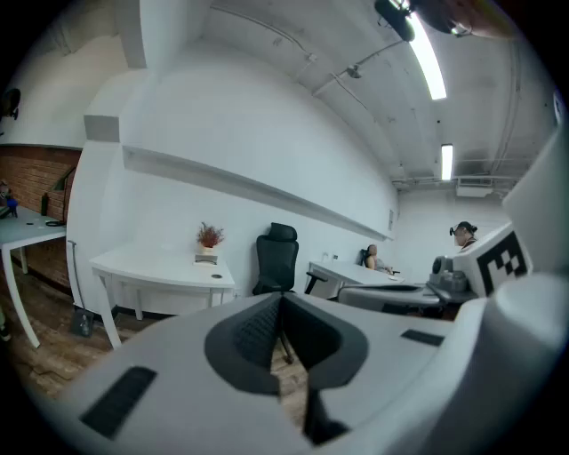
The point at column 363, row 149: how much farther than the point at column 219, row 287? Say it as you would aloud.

fifty-nine inches

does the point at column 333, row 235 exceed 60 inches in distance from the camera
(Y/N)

Y

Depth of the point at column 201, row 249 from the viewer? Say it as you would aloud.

forty inches

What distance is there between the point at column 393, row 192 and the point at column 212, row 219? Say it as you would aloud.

one hundred eighty-one inches

